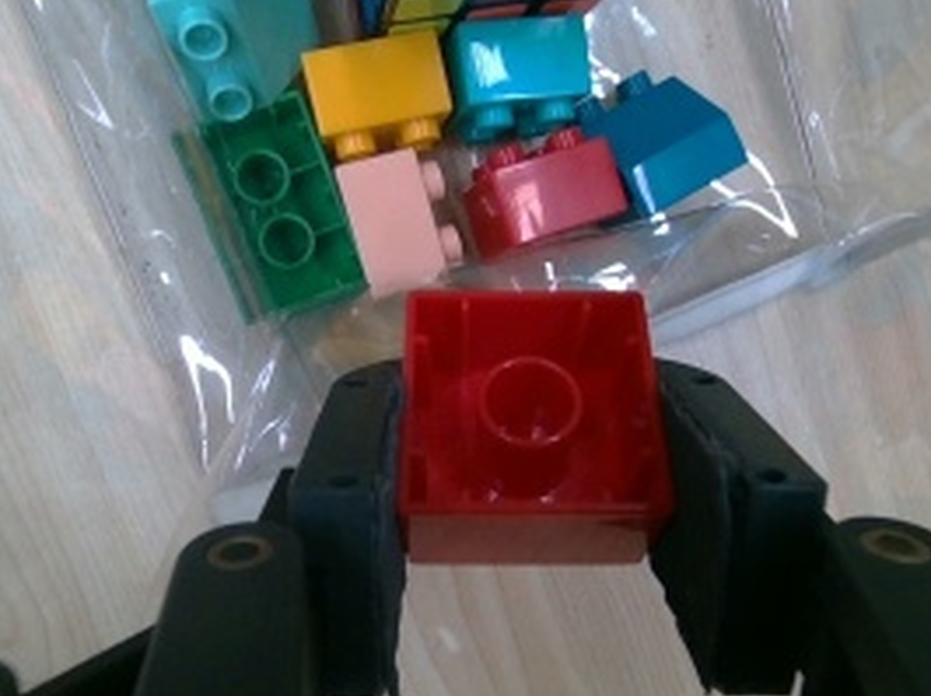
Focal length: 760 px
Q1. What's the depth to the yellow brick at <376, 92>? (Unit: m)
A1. 0.173 m.

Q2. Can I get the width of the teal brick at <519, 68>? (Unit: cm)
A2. 3.3 cm.

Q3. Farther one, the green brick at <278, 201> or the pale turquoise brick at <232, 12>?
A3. The green brick.

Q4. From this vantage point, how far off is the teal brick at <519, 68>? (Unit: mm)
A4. 176 mm.

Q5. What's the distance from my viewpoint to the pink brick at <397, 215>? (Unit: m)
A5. 0.177 m.

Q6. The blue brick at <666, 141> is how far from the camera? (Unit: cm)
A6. 18.8 cm.

